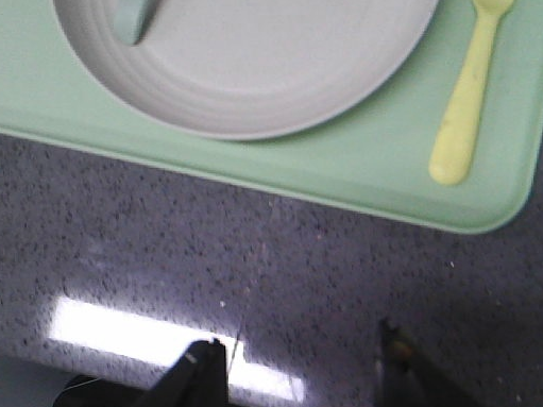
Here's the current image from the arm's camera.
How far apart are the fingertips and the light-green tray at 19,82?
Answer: 295mm
